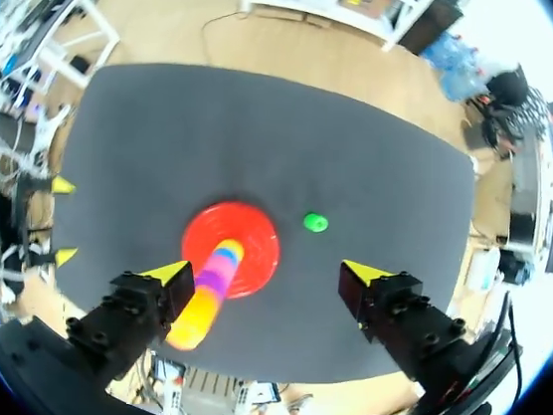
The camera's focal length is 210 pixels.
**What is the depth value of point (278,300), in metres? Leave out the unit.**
0.380

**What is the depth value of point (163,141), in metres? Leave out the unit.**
0.355

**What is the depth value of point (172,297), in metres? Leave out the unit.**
0.082

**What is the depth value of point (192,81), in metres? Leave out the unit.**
0.354

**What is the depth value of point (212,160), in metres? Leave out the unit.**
0.364

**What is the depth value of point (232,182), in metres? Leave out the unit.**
0.368

